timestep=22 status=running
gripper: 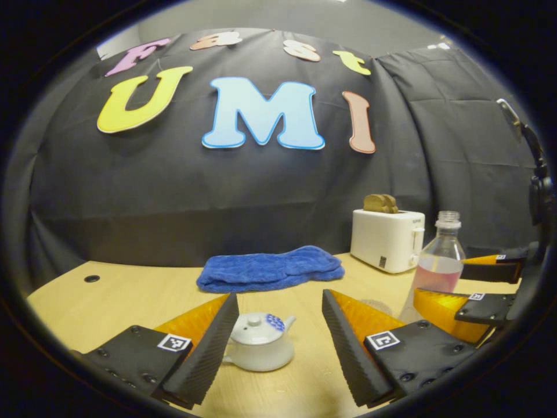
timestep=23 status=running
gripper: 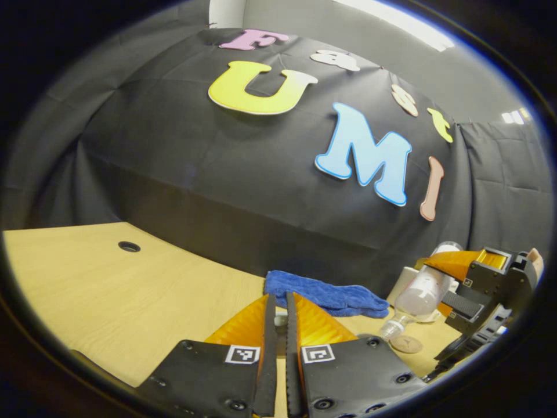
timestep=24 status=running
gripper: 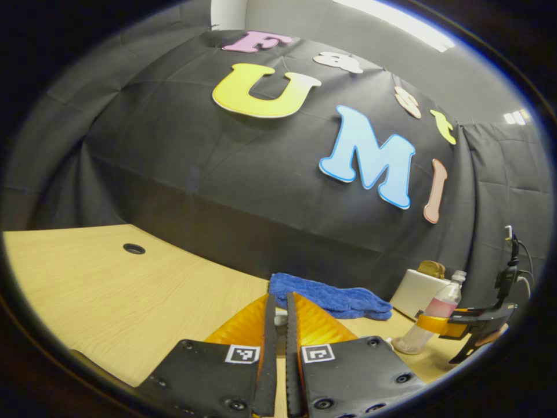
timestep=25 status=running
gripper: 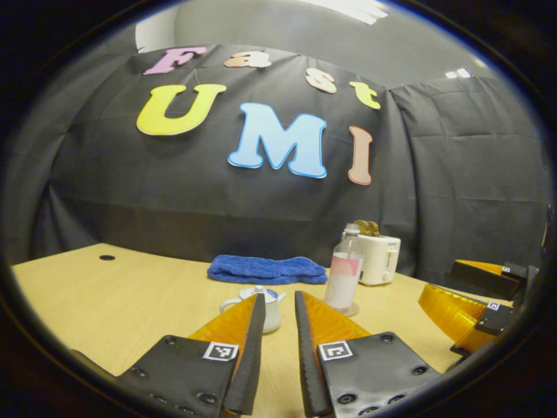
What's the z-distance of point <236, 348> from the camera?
60mm
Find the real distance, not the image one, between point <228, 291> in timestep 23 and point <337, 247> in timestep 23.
344mm
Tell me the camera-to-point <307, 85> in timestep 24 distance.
537mm
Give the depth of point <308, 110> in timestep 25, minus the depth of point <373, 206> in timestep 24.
173mm
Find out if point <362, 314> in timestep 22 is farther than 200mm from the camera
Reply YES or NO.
NO
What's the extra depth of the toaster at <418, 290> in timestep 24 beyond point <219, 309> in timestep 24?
148mm
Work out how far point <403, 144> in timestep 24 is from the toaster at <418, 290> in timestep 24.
600mm
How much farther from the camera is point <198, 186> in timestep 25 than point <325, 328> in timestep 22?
363mm
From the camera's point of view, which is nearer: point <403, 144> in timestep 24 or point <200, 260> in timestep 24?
point <200, 260> in timestep 24
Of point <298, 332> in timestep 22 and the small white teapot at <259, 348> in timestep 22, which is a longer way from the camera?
point <298, 332> in timestep 22
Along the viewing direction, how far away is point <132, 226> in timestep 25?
515mm
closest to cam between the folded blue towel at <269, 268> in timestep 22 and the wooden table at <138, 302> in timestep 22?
the wooden table
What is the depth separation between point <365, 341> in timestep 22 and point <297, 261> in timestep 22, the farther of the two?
408mm
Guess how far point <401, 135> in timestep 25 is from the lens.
783mm
